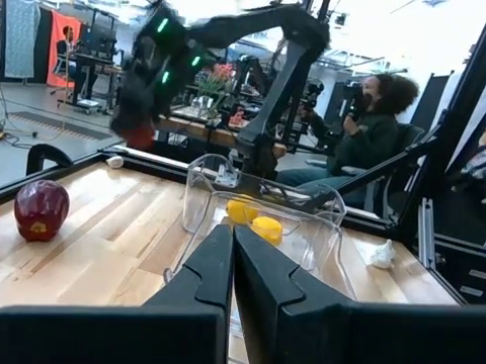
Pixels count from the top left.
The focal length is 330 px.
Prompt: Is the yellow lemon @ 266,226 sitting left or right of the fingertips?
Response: Right

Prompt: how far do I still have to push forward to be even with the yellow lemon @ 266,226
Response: 39.0 cm

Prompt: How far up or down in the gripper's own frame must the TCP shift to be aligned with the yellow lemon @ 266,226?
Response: 19.5 cm down

